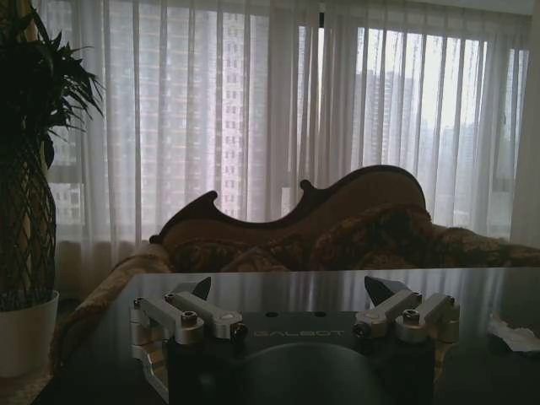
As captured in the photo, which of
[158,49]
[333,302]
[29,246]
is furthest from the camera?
[158,49]

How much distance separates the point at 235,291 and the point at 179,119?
203.3 cm

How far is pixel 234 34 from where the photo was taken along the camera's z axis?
2380 mm

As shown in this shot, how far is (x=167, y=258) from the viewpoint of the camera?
5.298ft

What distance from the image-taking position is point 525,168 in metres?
2.276

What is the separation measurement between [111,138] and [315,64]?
158.7 cm

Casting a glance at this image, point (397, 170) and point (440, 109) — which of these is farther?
point (440, 109)

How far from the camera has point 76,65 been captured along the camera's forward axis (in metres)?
1.636

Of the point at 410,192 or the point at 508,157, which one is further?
the point at 508,157

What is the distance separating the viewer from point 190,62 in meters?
2.348

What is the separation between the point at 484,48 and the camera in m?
2.752

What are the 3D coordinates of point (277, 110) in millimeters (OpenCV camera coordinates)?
(50, -725, 2497)

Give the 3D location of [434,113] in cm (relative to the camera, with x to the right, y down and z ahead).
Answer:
(136.0, -77.1, 273.2)

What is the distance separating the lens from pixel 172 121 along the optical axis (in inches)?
93.26

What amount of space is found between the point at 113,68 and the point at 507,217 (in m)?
3.438

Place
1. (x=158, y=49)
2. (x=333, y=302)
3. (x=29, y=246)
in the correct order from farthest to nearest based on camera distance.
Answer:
(x=158, y=49), (x=29, y=246), (x=333, y=302)

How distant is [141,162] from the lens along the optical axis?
2.359 m

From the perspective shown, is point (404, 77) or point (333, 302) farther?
point (404, 77)

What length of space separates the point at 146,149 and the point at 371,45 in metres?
1.904

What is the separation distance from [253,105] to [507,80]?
7.264 ft

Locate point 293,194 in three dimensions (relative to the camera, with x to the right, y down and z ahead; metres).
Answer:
(0.175, -0.094, 2.577)

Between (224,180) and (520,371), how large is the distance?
2.224 m

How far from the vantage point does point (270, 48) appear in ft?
7.993
